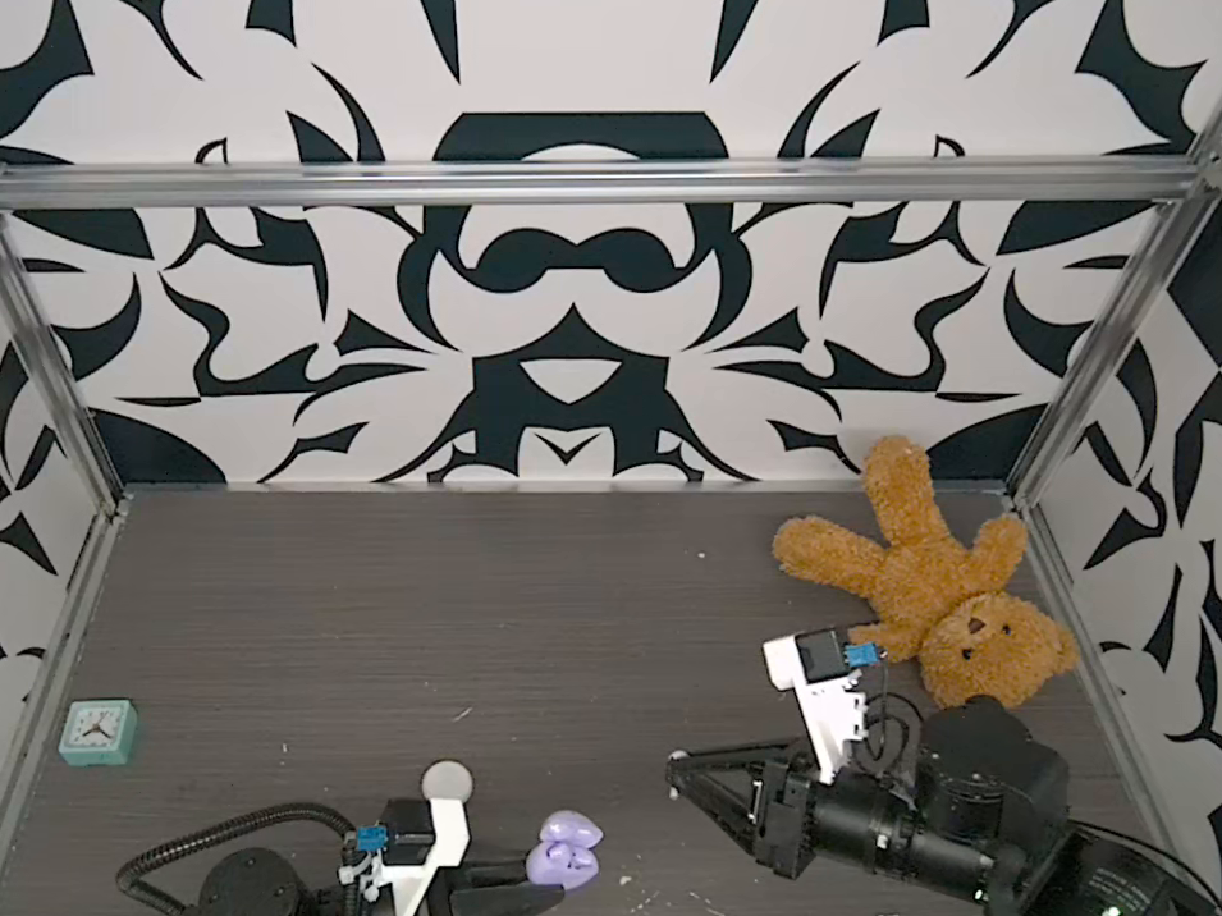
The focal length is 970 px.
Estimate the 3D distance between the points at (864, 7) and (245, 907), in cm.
87.8
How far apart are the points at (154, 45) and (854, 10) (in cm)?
62.2
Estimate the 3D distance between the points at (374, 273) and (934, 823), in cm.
80.4
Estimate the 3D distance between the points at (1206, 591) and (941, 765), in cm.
66.2
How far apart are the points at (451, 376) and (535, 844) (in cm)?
67.7
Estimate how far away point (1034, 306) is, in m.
1.097
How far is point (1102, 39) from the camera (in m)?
0.869
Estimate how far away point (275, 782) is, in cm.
98.3
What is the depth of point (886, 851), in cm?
56.0
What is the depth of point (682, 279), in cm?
106.0
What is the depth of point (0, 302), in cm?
103.1
